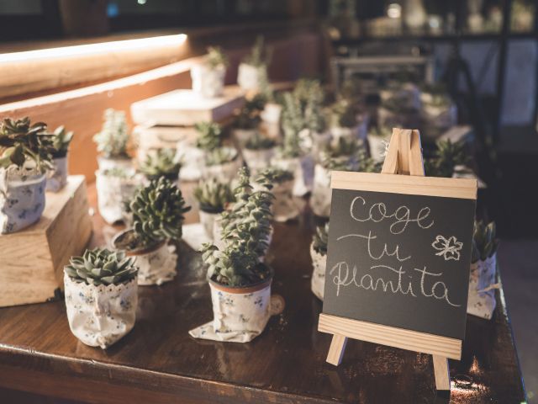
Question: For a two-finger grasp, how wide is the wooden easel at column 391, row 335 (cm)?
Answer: 12.4

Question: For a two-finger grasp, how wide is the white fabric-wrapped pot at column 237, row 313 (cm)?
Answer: 6.8

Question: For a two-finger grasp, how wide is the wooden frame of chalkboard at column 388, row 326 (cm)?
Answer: 12.5

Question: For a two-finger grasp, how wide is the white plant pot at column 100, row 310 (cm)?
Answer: 6.6

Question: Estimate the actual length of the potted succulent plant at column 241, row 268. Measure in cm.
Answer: 15.9

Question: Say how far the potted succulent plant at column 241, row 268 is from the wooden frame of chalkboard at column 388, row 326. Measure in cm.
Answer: 14.4

